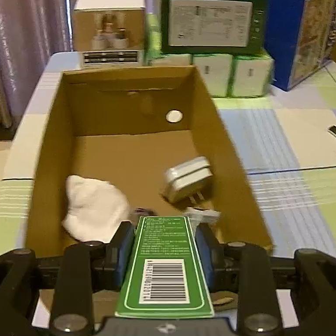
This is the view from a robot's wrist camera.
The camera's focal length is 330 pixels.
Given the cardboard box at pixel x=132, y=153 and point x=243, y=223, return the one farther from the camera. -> the cardboard box at pixel x=132, y=153
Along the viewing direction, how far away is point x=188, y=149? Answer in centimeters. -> about 53.9cm
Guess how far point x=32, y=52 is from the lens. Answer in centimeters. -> about 155.9cm
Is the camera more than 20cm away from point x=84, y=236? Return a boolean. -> true
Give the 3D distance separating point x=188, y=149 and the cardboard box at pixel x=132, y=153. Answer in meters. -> about 0.094m
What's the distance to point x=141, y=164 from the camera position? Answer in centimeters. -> about 51.3cm
